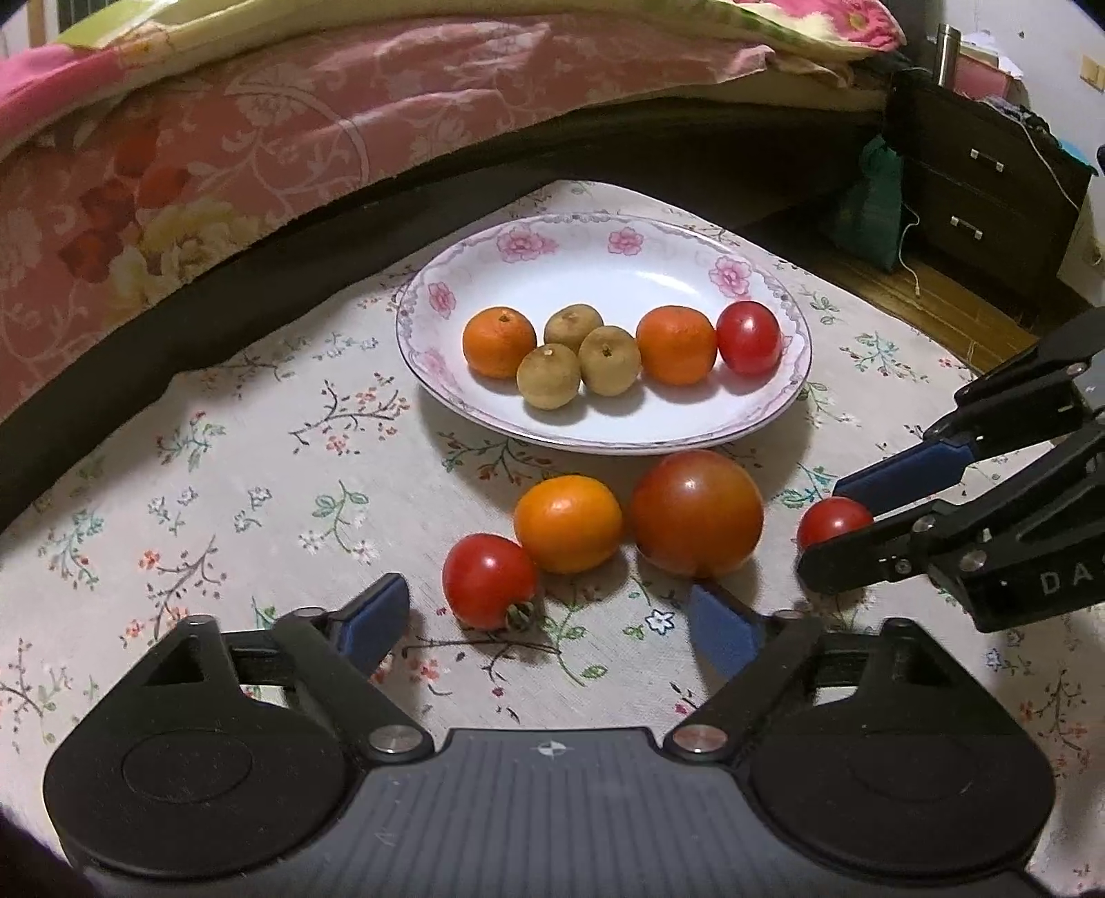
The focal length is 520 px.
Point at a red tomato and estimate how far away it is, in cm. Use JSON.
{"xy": [489, 575], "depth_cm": 14.8}
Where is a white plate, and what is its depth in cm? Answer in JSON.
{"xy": [535, 266], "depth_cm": 27.2}
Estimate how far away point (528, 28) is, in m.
0.268
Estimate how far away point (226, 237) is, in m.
0.209
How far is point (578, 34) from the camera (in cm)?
29.3
